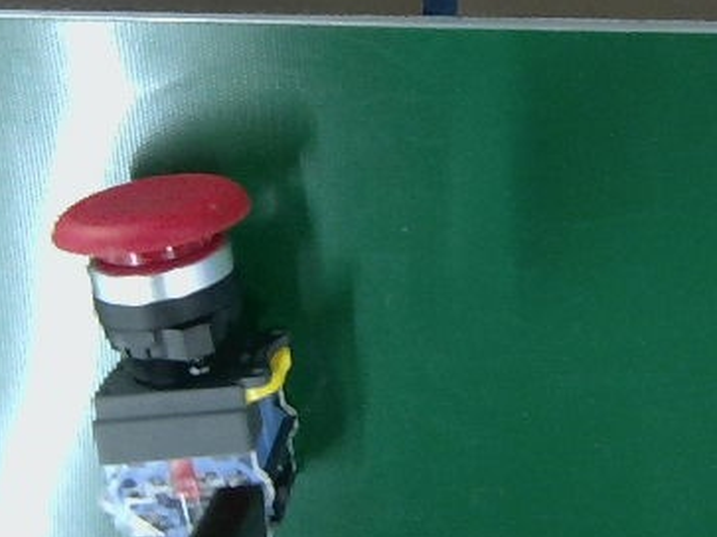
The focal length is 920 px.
Measure the red-capped button for me, longest side.
~1.5 in
What is the distance between the camera and the red-capped button?
~7.2 in
